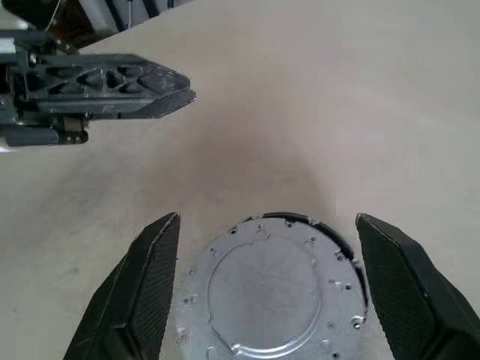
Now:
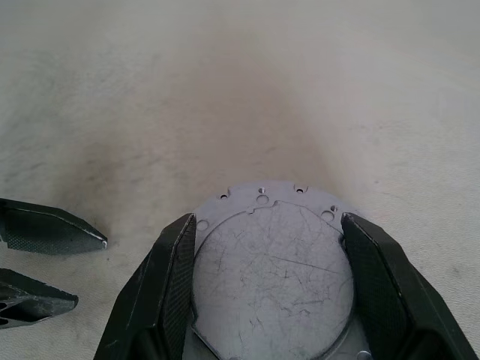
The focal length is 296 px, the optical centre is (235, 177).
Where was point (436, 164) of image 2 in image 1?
[429, 198]
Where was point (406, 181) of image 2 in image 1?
[403, 212]
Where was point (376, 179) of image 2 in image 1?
[378, 210]
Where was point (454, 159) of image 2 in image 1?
[443, 194]
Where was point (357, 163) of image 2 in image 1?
[363, 197]
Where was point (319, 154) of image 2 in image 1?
[332, 190]
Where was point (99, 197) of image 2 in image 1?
hidden
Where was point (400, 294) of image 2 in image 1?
on the gripper
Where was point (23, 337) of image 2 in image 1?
hidden
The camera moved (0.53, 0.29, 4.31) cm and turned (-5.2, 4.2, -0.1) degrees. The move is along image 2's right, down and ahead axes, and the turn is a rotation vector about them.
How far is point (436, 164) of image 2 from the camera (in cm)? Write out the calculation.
Match in image 1: (429, 198)
Lens distortion: small
Corrected for the turn = (429, 198) rotated by (5.2, -4.2, 0.1) degrees = (399, 171)
Shift in x = 399 - 436 = -37 px
Pixels from centre = 399 - 235 = 164 px
Depth = (focal length · move right - pixels from centre · move ahead) / shift = (296 · 0.53 - 164 · 4.31) / (-37) = (156.88 - 706.84) / (-37) = -549.96 / (-37) = 14.9 cm
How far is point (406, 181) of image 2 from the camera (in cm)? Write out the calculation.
Match in image 1: (403, 212)
Lens distortion: small
Corrected for the turn = (403, 212) rotated by (5.2, -4.2, 0.1) degrees = (374, 184)
Shift in x = 374 - 406 = -32 px
Pixels from centre = 374 - 235 = 139 px
Depth = (focal length · move right - pixels from centre · move ahead) / shift = (296 · 0.53 - 139 · 4.31) / (-32) = (156.88 - 599.09) / (-32) = -442.21 / (-32) = 13.8 cm
